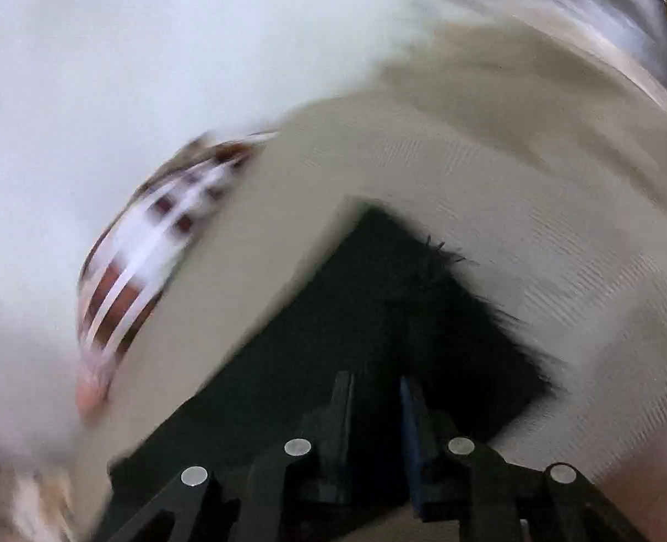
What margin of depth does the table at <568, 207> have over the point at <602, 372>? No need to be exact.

54 mm

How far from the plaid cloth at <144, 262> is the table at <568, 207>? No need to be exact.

572 mm

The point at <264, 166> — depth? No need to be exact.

517 mm

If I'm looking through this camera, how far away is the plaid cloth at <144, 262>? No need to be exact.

505 mm

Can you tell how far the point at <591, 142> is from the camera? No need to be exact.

198 mm

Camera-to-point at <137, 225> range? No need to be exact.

534 mm

